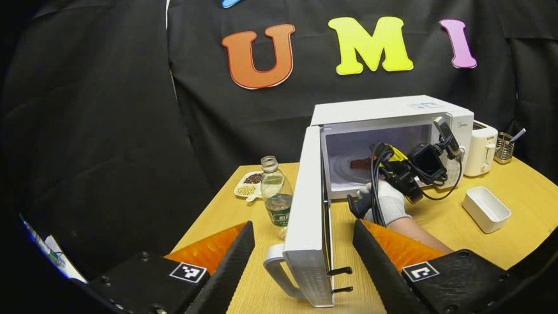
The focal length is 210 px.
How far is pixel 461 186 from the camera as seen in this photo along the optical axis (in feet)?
1.30

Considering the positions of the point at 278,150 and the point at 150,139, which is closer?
the point at 150,139

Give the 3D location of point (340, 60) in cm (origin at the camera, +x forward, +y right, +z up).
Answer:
(70.0, 23.8, 43.7)

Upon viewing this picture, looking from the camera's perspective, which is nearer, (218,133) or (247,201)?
(247,201)

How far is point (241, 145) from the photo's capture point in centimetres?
88.4

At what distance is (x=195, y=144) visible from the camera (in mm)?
884

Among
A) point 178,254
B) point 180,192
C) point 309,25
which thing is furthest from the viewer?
point 180,192

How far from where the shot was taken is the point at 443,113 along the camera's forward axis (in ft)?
1.12

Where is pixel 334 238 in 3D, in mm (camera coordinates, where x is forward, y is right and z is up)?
(385, 109, -196)

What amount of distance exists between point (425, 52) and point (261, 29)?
723 mm

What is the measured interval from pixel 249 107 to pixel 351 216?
612 millimetres

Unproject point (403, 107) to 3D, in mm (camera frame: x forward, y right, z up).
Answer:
(433, 315, 138)

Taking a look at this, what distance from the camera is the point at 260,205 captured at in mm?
546

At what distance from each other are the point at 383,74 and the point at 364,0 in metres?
0.40

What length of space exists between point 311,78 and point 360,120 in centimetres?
45.1

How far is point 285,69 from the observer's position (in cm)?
73.8

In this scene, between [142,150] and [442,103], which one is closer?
[442,103]

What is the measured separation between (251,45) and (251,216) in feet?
2.34

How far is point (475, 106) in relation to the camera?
616 mm

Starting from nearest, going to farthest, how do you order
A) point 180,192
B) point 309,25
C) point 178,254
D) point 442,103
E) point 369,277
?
point 178,254, point 369,277, point 442,103, point 309,25, point 180,192

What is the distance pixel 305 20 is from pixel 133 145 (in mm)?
880

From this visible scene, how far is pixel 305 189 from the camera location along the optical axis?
19.8 cm

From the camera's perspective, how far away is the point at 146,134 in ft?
2.22
